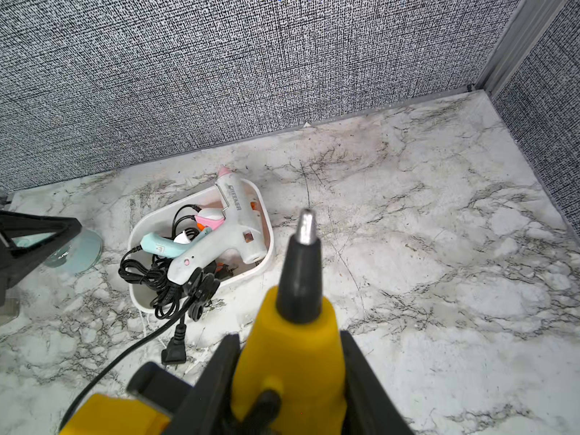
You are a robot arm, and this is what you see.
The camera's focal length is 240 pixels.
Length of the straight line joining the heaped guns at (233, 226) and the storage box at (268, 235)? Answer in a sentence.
The heaped guns at (233, 226) and the storage box at (268, 235) sit about 6.2 cm from each other.
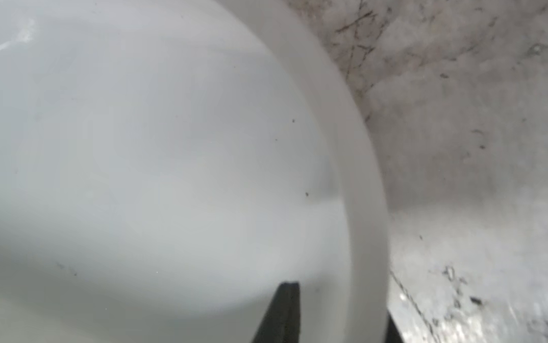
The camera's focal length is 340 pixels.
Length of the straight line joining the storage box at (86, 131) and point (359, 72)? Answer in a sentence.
The storage box at (86, 131) and point (359, 72) sit about 10.6 cm from each other.
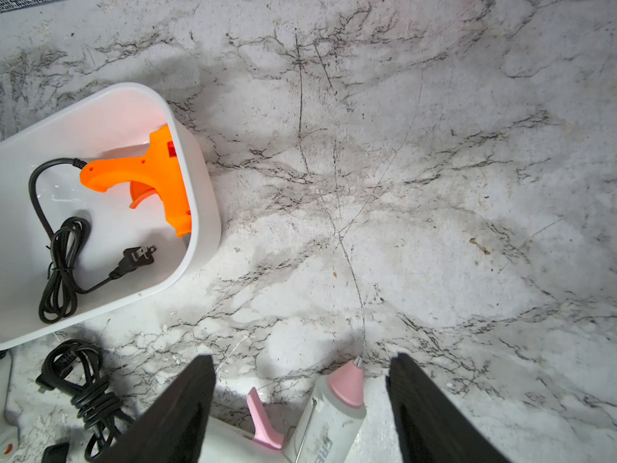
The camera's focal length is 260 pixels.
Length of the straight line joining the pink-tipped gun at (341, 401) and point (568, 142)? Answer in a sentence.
The pink-tipped gun at (341, 401) and point (568, 142) sit about 26.6 cm from each other.
